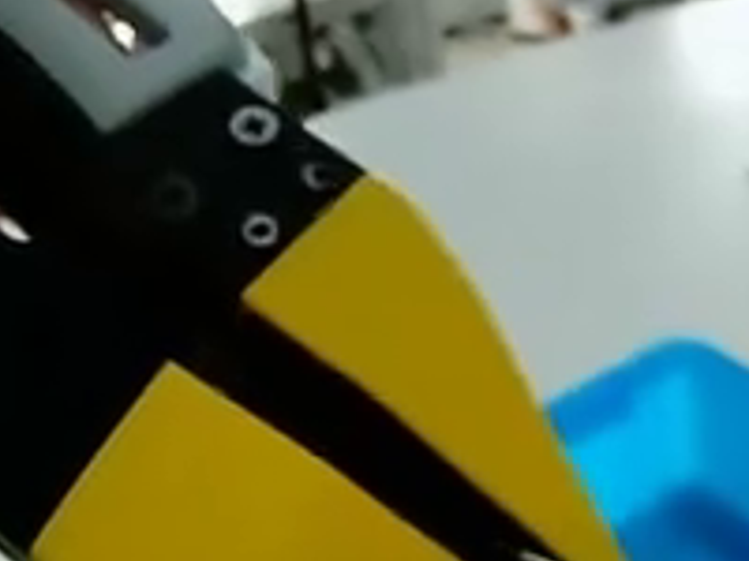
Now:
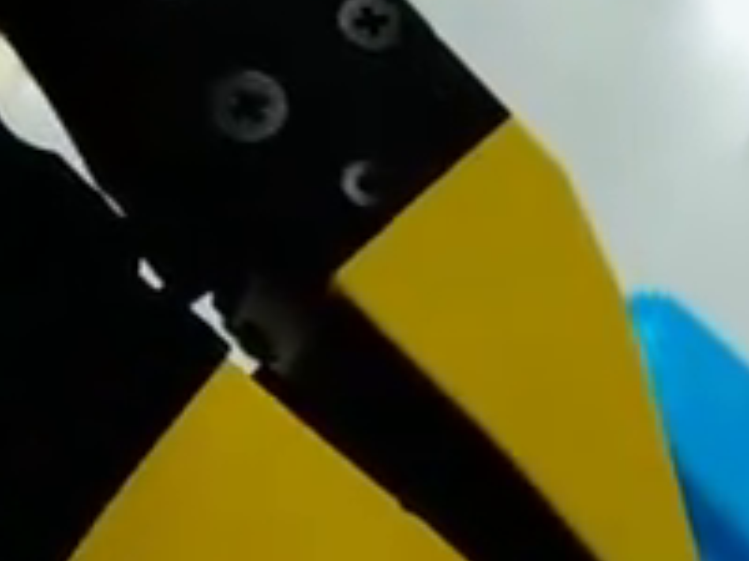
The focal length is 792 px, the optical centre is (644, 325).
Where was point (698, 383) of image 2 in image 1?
[741, 424]
